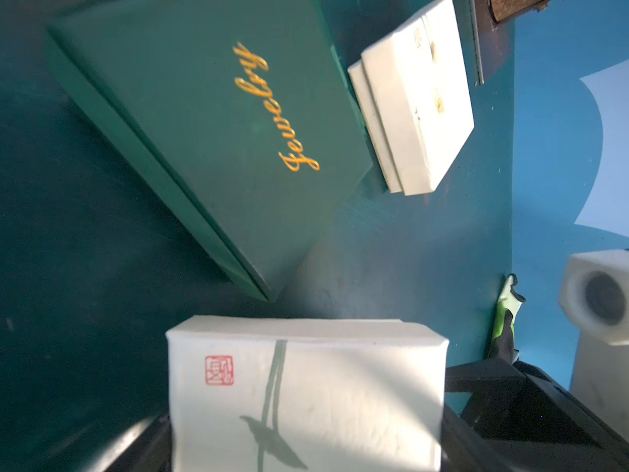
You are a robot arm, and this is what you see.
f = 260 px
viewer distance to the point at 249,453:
7.2 cm.
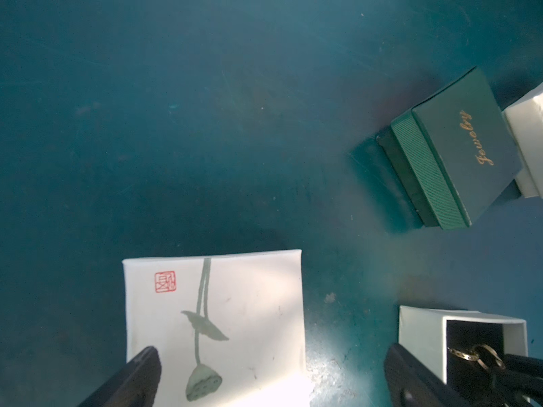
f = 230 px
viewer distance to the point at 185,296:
10.3 cm.
